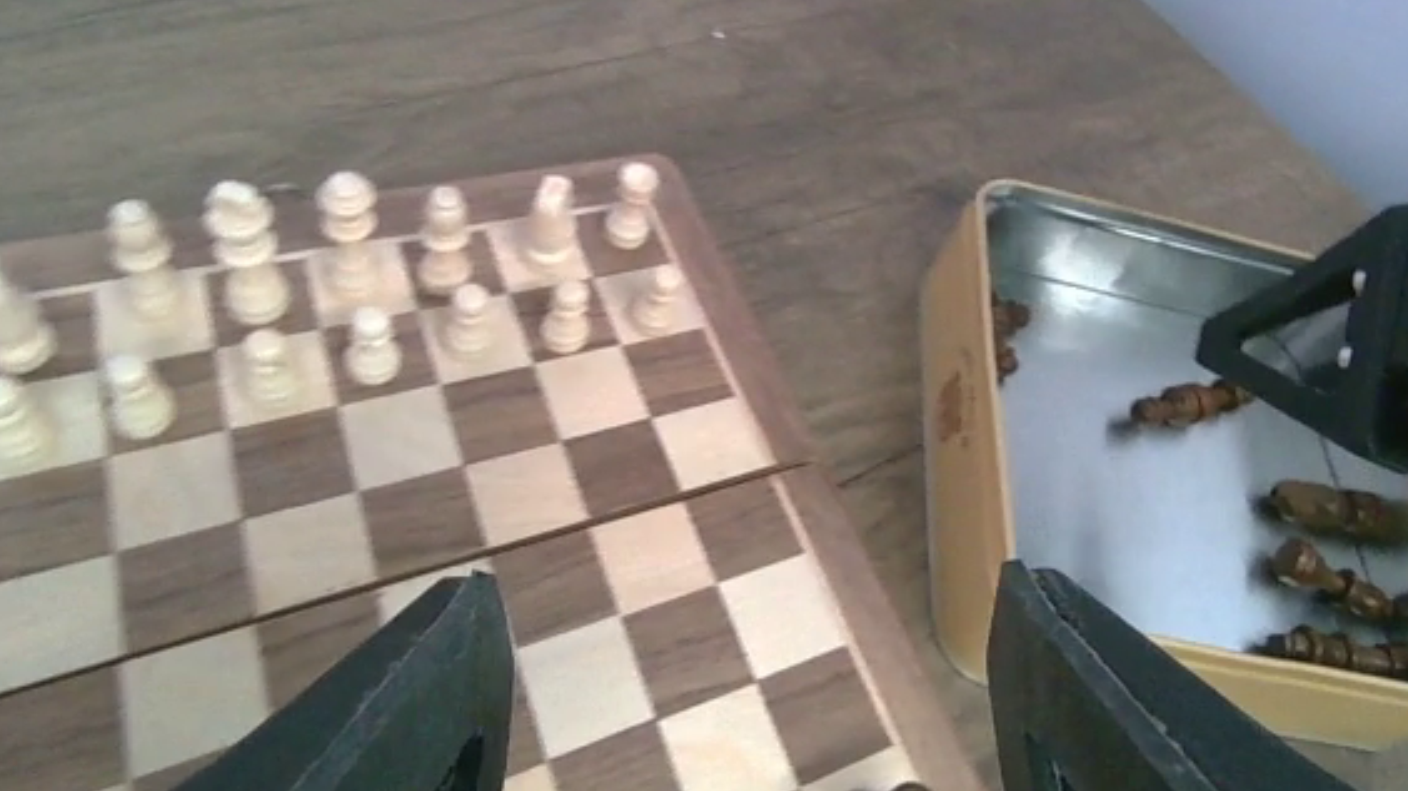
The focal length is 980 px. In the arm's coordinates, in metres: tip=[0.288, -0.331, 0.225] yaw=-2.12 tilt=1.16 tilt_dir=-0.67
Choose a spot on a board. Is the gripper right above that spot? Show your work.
Board: at (106, 555)
Going straight down, the gripper lands: below the image
Error right in the image ≈ -0.126 m
Error up in the image ≈ 0.075 m
Image right, in the arm's axes = (cos(yaw), sin(yaw)) = (cos(-2.12), sin(-2.12)) = (-0.522, -0.853)
Image up, in the arm's axes = (-sin(yaw), cos(yaw)) = (0.853, -0.522)
Move = error right * image right + error up * image up = -0.126 * (-0.522, -0.853) + 0.075 * (0.853, -0.522) = (0.130, 0.068) m
New position = tip + move = (0.288, -0.331) + (0.130, 0.068) = (0.418, -0.263) m
Distance to move = sqrt(0.130^2 + 0.068^2) = 0.147 m
Lined up (within 0.02 m)? 0.147 >= 0.02, so no
